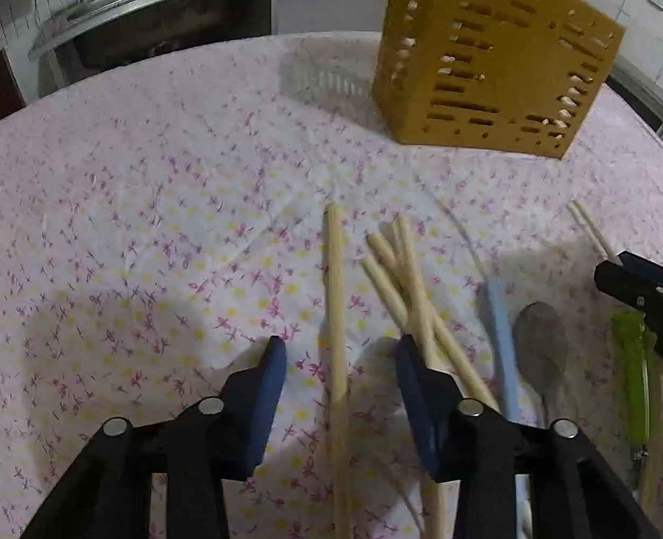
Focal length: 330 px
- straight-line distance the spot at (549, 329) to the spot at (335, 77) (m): 0.23
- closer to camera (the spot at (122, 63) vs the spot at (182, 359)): spot at (182, 359)
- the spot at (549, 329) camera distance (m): 0.12
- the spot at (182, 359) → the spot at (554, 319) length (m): 0.16
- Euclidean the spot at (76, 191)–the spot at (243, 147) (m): 0.11
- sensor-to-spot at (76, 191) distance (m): 0.15
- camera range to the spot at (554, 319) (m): 0.13
